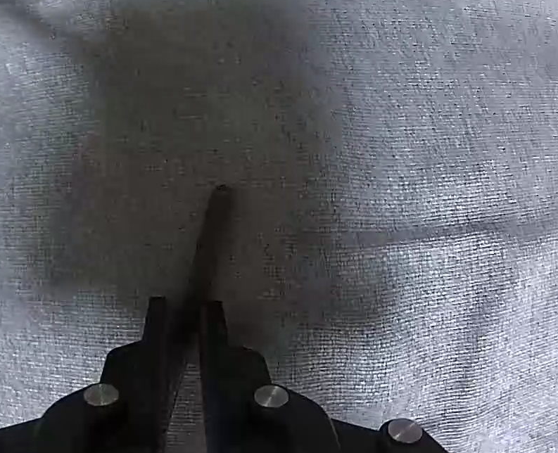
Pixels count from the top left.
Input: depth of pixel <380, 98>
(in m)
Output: 0.127
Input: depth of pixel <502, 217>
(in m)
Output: 0.129
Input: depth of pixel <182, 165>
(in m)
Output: 0.119
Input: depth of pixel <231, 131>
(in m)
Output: 0.121
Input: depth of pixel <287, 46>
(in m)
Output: 0.125
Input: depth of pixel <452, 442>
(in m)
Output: 0.122
